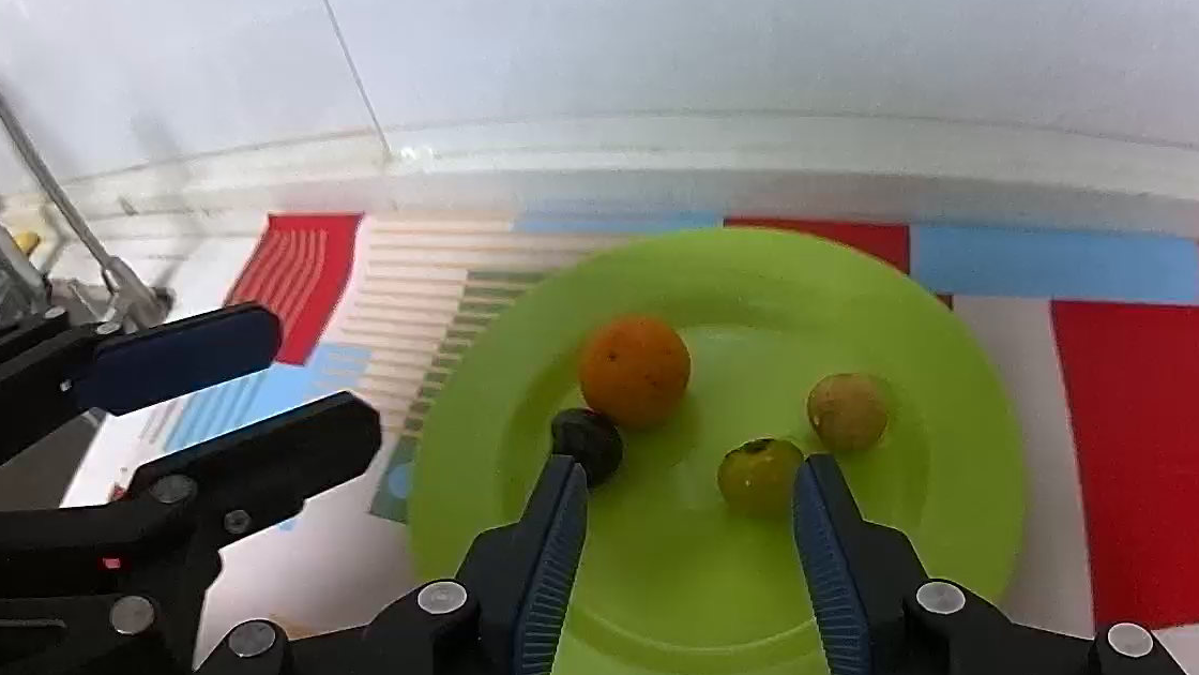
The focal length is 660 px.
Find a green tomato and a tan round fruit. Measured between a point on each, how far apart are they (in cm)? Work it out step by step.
Green tomato: pixel (758, 476), depth ≈ 20.4 cm
Tan round fruit: pixel (847, 411), depth ≈ 21.7 cm
Offset across the image ≈ 3.6 cm
Depth offset = 21.7 - 20.4 = 1.3 cm
Distance = √(offset across the image² + depth offset²) = √(3.6² + 1.3²) = 3.8 cm
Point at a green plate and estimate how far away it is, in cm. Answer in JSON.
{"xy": [959, 524], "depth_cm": 19.5}
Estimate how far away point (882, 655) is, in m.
0.072
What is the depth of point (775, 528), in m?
0.215
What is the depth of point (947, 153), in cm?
27.4
